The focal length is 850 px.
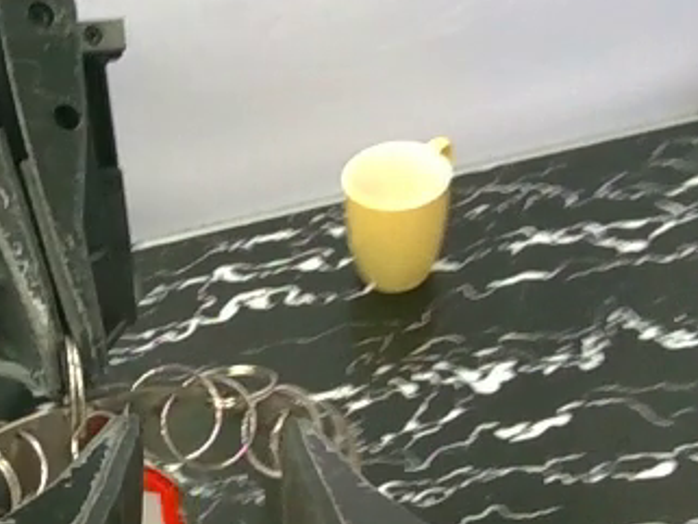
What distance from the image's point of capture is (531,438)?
0.622m

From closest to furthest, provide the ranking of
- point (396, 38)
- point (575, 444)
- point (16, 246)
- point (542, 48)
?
point (16, 246)
point (575, 444)
point (396, 38)
point (542, 48)

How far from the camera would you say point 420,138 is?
0.885 m

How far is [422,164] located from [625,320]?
20.0cm

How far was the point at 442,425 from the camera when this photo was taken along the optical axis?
63.0 cm

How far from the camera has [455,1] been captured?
796mm

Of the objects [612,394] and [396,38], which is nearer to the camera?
[612,394]

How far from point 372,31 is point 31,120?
61.0 centimetres

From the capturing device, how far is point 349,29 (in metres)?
0.780

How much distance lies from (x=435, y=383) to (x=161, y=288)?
255mm

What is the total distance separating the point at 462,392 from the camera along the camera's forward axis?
2.140 ft

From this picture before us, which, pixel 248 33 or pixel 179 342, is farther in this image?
pixel 248 33

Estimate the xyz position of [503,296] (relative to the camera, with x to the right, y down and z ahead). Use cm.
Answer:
(12.4, 3.0, 72.5)

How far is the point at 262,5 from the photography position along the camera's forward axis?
0.739m

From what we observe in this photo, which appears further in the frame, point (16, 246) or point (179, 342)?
point (179, 342)

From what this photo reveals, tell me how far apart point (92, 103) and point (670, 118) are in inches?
30.16

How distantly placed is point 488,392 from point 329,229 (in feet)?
0.736

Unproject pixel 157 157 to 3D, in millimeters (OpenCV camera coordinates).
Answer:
(-183, -100, 806)

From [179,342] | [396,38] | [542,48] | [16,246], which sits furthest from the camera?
[542,48]

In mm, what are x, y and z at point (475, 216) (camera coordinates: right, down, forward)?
(111, -40, 798)

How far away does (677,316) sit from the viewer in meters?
0.704

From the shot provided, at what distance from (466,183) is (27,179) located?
0.657 meters

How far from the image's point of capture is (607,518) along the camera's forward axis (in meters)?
0.575
